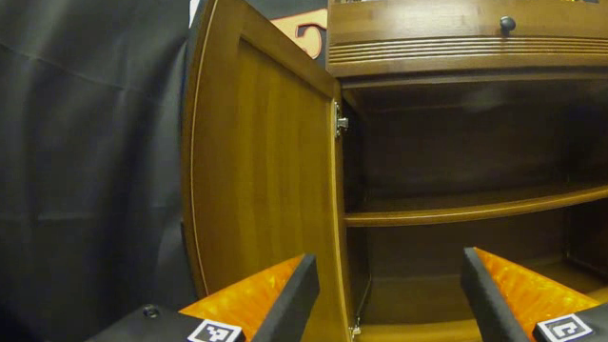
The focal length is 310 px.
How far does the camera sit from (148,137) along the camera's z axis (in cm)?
82.3

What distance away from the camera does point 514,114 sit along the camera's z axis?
62.5cm

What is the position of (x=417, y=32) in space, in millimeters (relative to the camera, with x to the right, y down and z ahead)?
(160, -230, 380)

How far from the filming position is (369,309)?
2.015 ft

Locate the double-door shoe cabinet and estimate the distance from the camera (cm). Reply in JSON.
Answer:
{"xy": [486, 56], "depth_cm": 34.6}

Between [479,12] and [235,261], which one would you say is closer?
[235,261]

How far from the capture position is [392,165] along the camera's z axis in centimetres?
75.7

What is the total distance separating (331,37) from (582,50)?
1.368 ft

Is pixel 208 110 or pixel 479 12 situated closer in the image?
pixel 208 110

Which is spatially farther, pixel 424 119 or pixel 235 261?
pixel 424 119

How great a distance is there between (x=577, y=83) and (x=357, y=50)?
393 millimetres

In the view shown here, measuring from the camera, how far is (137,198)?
2.523 ft

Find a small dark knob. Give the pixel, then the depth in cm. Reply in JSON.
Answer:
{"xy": [507, 25], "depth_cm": 32.0}

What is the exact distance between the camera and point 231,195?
0.669 feet

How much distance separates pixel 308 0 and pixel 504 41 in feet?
2.71

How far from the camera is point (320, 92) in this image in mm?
357

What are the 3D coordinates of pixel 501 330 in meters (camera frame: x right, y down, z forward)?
(0.054, 0.061, 0.068)

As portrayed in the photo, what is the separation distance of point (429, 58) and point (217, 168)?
0.34 meters

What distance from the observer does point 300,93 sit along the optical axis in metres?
0.31
